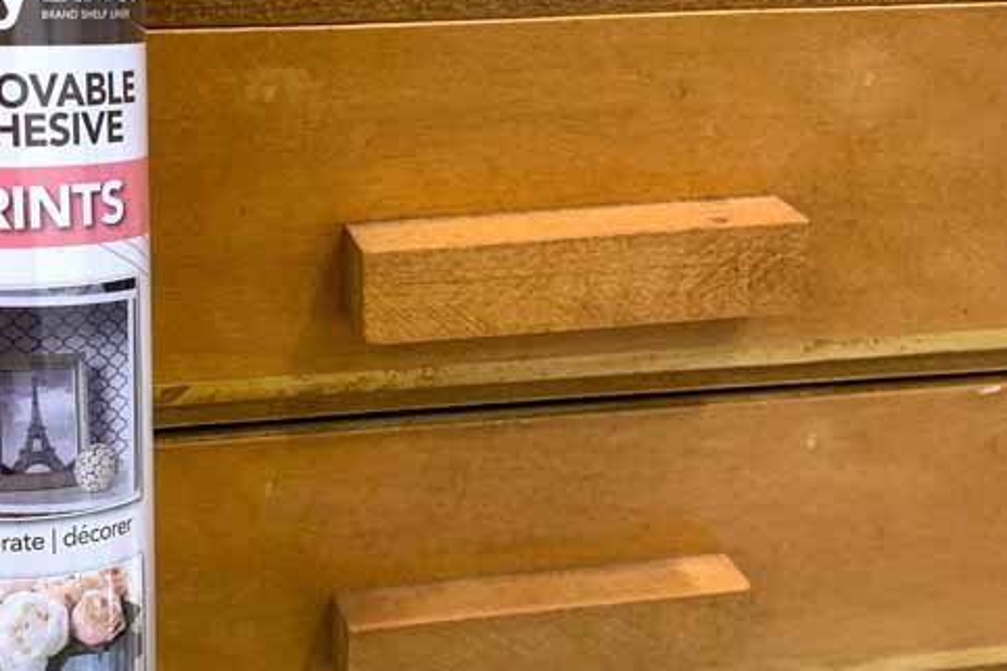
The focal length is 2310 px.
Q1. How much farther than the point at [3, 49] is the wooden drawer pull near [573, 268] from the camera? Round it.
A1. 13 cm

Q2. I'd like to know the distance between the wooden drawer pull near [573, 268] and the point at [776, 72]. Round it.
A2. 8 cm

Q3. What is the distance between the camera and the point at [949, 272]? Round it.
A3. 69 cm

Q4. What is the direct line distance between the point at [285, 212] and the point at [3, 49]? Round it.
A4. 14 cm

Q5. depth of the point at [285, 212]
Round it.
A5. 64 cm

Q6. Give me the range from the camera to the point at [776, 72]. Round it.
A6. 66 cm

